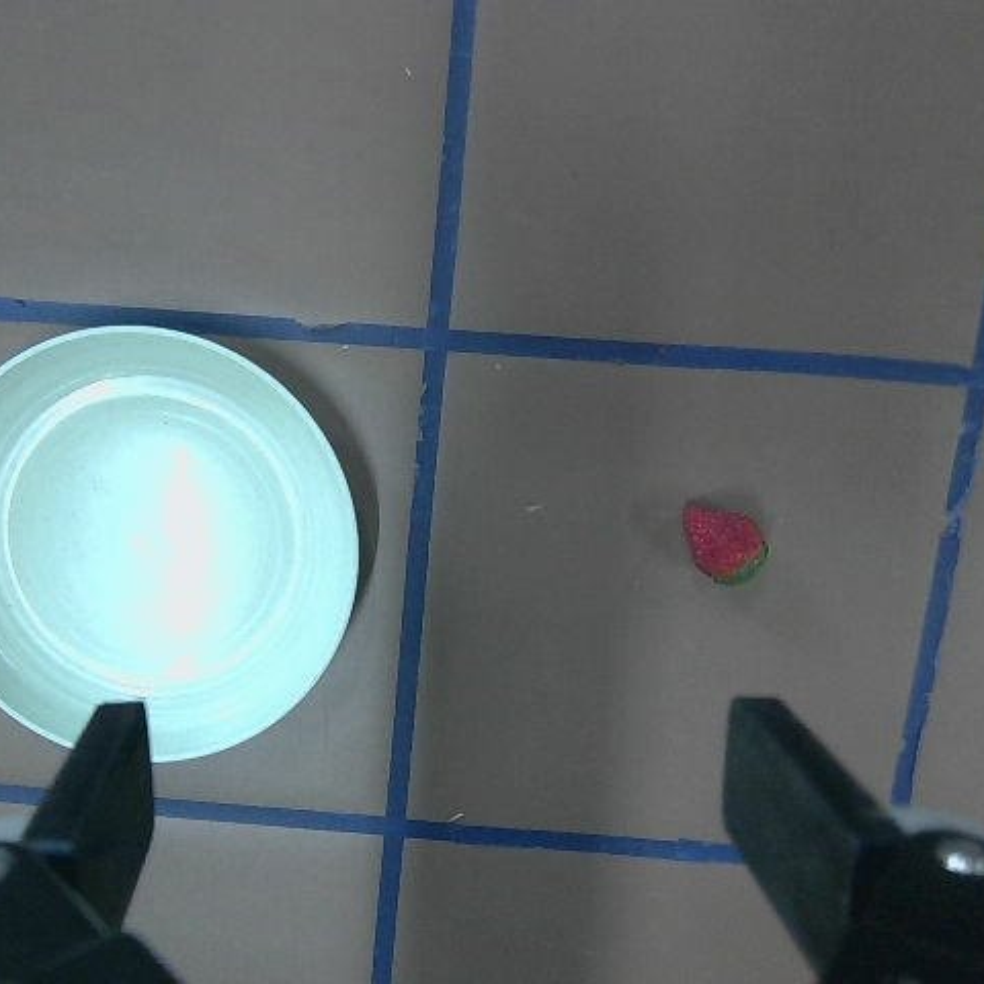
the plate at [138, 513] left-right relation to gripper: left
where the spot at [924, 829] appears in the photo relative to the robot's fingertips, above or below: below
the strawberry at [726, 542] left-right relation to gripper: right
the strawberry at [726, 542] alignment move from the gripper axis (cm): right 13.7; down 3.6
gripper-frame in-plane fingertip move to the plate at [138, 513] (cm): left 12.2; down 3.1
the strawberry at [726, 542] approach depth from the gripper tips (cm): 25.2
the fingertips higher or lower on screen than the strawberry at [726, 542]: lower
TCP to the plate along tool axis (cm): 27.7
